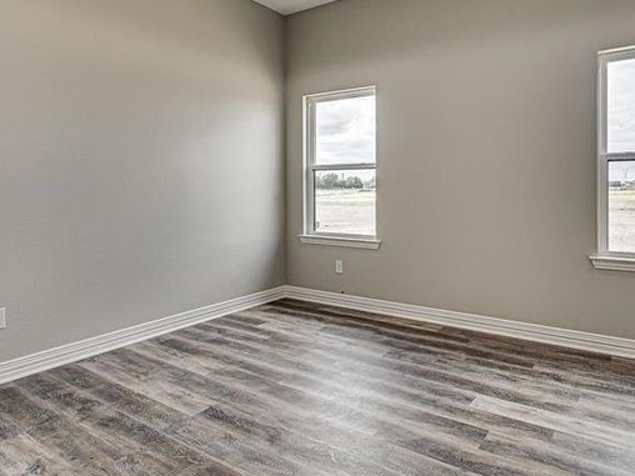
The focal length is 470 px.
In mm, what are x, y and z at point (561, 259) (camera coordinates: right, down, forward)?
(1764, 136, 3322)

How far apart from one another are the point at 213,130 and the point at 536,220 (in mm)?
2747

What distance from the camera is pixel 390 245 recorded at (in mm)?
4203

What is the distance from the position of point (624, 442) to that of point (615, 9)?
2.65 metres

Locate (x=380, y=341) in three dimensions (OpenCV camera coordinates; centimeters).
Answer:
(48, 74, 355)

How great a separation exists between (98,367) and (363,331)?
1.88 metres

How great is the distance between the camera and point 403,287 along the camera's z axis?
164 inches

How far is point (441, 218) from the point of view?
12.7 feet

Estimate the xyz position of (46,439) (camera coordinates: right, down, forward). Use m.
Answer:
(-1.23, 0.90, 2.31)

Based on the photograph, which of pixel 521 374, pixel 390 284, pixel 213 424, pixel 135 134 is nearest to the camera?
pixel 213 424

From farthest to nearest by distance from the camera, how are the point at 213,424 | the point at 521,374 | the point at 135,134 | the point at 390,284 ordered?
the point at 390,284 → the point at 135,134 → the point at 521,374 → the point at 213,424

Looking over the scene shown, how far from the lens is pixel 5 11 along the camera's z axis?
108 inches

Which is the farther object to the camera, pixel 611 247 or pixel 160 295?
pixel 160 295

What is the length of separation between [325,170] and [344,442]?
2930mm

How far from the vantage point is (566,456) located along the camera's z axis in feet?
6.75

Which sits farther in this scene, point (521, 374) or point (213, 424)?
point (521, 374)

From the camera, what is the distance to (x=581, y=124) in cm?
313

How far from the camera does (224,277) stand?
14.1ft

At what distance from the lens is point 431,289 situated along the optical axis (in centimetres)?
400

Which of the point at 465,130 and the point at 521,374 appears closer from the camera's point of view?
the point at 521,374

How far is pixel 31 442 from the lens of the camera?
7.47 feet

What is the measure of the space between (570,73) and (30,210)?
3727 mm

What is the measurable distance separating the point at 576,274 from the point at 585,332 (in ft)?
1.33
